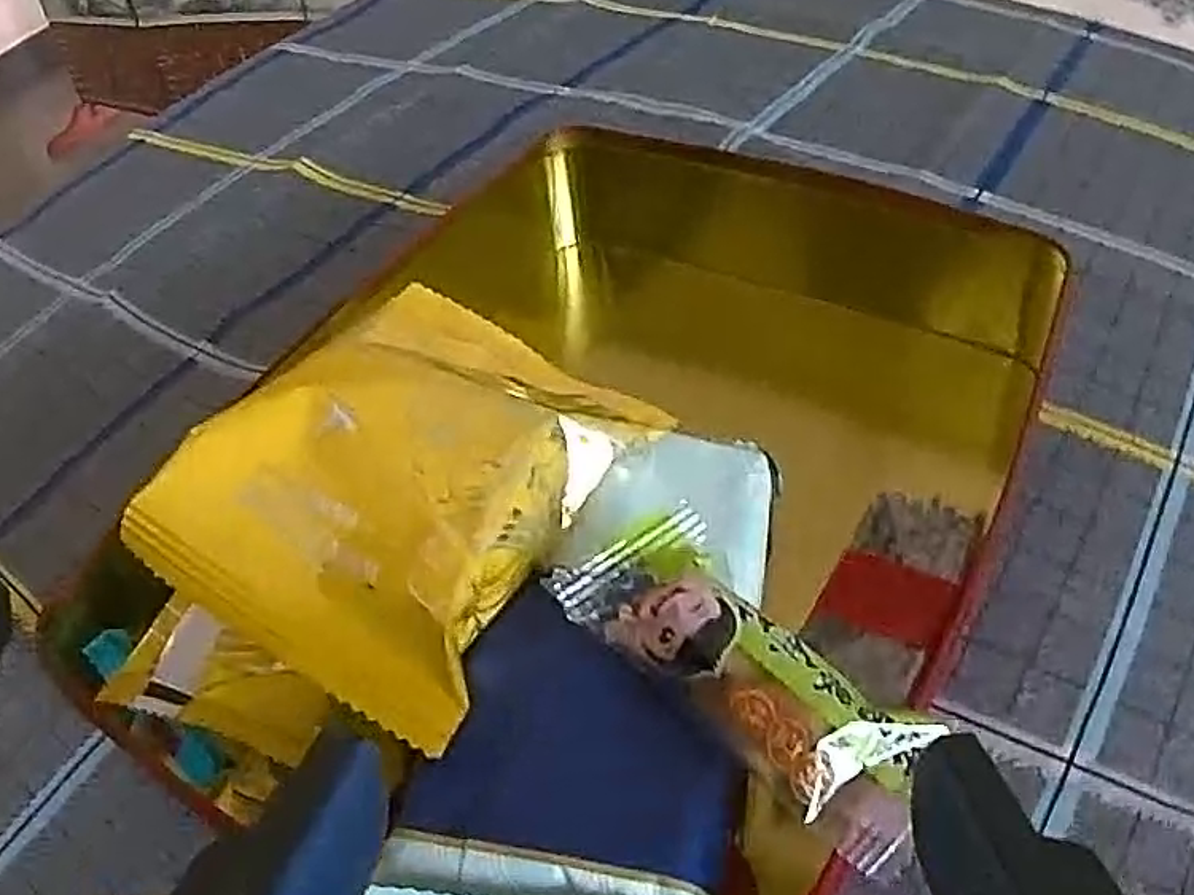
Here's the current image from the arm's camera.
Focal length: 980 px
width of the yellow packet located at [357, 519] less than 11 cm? yes
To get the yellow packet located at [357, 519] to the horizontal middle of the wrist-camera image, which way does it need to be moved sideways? right
